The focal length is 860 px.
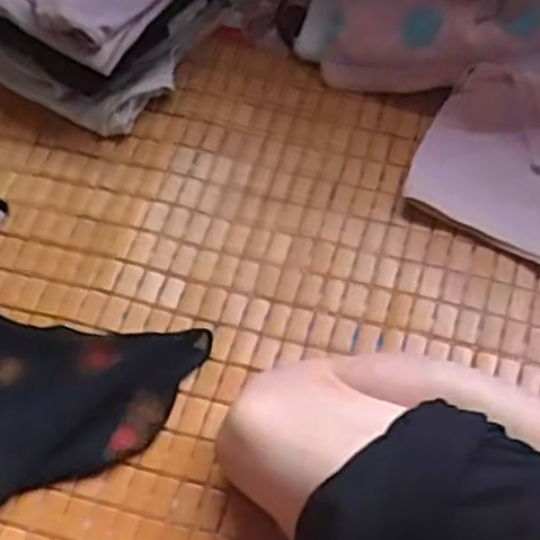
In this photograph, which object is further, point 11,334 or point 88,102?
point 88,102

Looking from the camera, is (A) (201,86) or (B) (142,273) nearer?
(B) (142,273)

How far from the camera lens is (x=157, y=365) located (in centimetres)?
74.6

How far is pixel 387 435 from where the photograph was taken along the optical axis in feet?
1.88

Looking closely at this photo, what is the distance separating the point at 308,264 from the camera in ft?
2.63

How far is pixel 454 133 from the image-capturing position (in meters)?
0.82

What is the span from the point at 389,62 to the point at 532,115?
0.502 feet

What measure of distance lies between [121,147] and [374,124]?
0.844 ft

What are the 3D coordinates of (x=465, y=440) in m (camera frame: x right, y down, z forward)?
(0.129, 0.113, 0.568)

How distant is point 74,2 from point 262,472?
0.49 metres

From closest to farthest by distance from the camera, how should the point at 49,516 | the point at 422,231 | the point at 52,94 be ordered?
1. the point at 49,516
2. the point at 422,231
3. the point at 52,94

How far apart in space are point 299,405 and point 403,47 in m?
0.42

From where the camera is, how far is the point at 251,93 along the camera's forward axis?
35.65 inches

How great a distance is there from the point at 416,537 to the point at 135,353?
0.32 meters

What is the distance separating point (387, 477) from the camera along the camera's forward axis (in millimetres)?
552

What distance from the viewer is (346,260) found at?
80.2 centimetres

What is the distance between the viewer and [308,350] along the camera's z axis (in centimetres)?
74.5

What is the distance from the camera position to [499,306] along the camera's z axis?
2.500 ft

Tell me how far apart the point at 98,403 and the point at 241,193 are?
9.30 inches

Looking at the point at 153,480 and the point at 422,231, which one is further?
the point at 422,231

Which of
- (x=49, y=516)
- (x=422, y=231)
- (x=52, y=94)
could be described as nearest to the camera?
(x=49, y=516)

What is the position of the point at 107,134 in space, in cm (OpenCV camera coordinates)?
(-16.4, -13.7, 88.3)

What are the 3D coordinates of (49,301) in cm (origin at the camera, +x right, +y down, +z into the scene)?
(-20.1, 2.9, 79.7)
